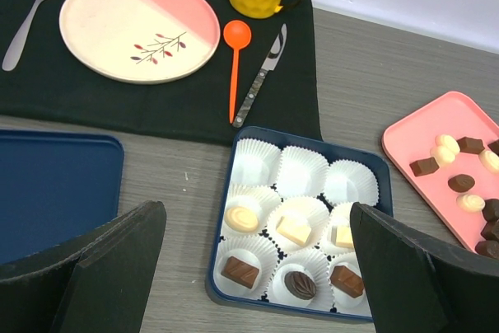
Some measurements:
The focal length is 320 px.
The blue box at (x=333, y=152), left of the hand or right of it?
Right
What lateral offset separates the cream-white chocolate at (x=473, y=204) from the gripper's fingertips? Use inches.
11.2 inches to the right
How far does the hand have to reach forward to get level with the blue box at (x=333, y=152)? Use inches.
7.1 inches
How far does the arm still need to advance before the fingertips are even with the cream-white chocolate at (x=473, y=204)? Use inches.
6.2 inches
